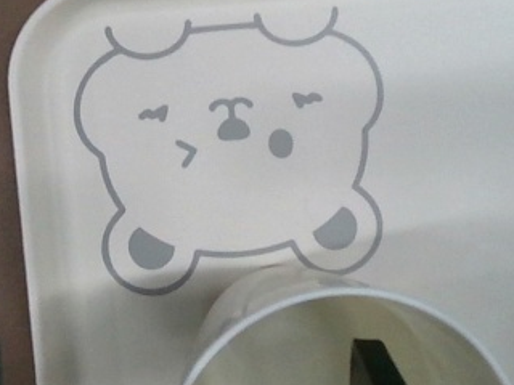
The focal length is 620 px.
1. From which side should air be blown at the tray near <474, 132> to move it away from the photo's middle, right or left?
left
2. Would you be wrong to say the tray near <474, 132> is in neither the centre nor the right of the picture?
yes
